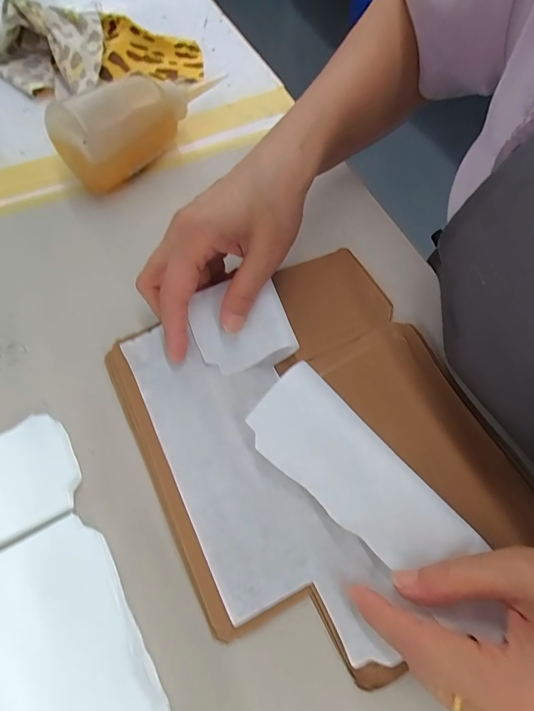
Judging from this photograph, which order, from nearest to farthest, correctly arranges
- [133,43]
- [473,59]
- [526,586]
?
1. [526,586]
2. [473,59]
3. [133,43]

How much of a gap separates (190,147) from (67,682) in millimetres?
403

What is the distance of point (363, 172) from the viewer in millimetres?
370

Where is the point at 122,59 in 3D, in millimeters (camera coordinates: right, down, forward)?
(-153, -314, 438)

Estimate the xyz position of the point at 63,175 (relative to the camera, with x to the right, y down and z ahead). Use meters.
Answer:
(-0.178, -0.157, 0.362)

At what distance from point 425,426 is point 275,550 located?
0.12 meters

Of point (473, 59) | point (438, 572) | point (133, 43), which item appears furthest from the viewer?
point (133, 43)

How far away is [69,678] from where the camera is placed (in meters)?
0.19

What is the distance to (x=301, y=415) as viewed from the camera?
0.744 ft

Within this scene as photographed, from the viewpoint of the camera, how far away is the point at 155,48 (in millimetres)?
444

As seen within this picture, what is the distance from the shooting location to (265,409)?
228 millimetres

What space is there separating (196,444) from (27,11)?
47.3cm

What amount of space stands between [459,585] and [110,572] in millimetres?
175

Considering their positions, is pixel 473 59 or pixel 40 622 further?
pixel 473 59

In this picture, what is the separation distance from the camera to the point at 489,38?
0.23 meters

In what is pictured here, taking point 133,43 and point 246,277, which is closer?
point 246,277

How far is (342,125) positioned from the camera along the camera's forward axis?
0.27m

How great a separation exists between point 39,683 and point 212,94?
1.537ft

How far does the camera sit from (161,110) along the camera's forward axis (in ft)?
1.14

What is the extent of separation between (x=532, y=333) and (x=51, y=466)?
26.2 cm

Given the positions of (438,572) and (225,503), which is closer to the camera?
(438,572)

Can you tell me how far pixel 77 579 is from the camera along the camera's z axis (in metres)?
0.21

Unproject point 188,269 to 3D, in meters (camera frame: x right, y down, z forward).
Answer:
(-0.046, -0.050, 0.238)
